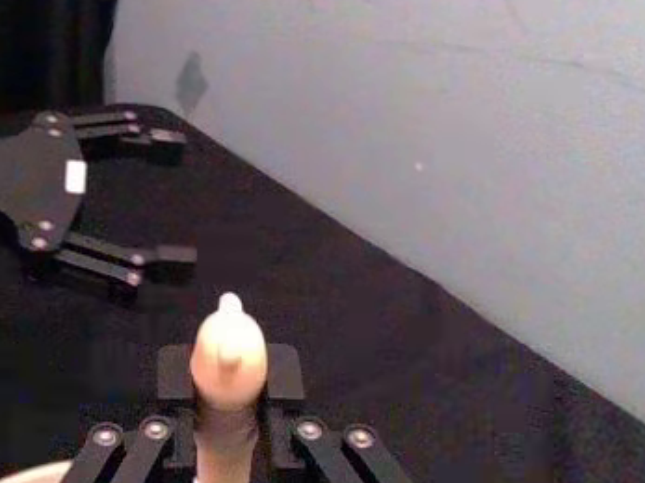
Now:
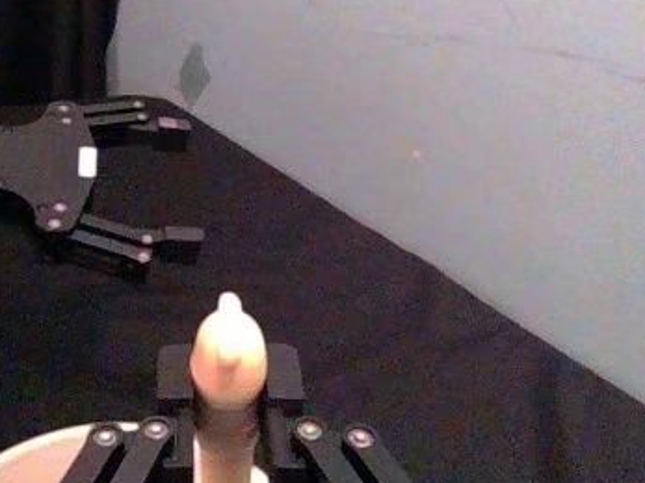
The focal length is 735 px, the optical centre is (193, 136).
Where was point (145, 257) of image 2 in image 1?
[136, 279]
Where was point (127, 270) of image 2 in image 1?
[117, 292]
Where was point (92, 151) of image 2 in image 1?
[80, 165]
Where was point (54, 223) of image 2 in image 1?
[39, 243]
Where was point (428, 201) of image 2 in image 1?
[433, 216]
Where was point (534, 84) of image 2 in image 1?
[545, 96]
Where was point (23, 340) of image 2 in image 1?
[10, 362]
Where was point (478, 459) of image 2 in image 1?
out of view
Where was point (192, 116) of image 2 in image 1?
[189, 125]
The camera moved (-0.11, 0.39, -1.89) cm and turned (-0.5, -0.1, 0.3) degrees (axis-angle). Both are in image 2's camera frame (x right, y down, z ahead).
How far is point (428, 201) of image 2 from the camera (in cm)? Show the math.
Match in image 1: (433, 216)
Lens distortion: small
With the camera's turn undone = (433, 216) rotated by (0.5, 0.1, -0.3) degrees = (435, 208)
Shift in x = 435 - 428 = 7 px, too small to triangulate
Estimated depth ≈ 54.6 cm
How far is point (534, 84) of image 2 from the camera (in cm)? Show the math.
Match in image 1: (545, 96)
Lens distortion: small
With the camera's turn undone = (545, 96) rotated by (0.5, 0.1, -0.3) degrees = (547, 88)
Shift in x = 547 - 534 = 13 px
Pixels from centre = 547 - 193 = 354 px
Depth = (focal length · move right - pixels from centre · move ahead) / shift = (735 · (-0.11) - 354 · (-1.89)) / 13 = (-80.85 - (-669.06)) / 13 = 588.21 / 13 = 45.2 cm
